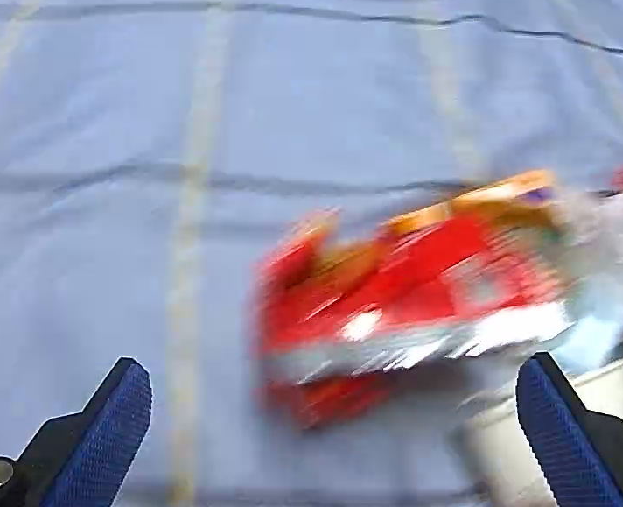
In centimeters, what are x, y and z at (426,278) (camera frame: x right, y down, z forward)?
(3.9, 0.9, 18.3)

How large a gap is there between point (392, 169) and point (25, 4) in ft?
1.016

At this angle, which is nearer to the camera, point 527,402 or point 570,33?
point 527,402

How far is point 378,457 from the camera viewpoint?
217 millimetres

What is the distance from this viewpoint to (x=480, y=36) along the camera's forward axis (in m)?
0.368

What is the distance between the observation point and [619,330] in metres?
0.228

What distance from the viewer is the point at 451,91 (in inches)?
13.16

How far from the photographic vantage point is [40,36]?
12.92 inches

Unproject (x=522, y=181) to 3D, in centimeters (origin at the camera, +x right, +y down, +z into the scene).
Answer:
(12.2, -4.1, 29.3)

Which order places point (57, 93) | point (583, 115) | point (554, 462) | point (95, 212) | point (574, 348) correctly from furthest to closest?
point (583, 115)
point (57, 93)
point (95, 212)
point (574, 348)
point (554, 462)

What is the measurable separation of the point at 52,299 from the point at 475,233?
0.632 feet

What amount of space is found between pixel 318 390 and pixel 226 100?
18.9 cm

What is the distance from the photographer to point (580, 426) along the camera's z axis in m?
0.084

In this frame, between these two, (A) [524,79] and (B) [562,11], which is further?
(B) [562,11]

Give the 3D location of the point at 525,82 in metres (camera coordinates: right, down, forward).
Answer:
(0.152, -0.121, 0.349)

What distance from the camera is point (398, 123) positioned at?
0.314 meters

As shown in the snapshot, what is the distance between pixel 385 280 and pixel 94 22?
296mm

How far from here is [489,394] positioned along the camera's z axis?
9.22 inches

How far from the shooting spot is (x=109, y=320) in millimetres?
236

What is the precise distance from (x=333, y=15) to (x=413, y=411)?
279 millimetres

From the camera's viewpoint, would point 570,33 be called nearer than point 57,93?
No

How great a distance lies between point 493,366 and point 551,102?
20.5cm

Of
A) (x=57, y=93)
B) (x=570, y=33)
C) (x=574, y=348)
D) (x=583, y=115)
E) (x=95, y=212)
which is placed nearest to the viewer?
(x=574, y=348)
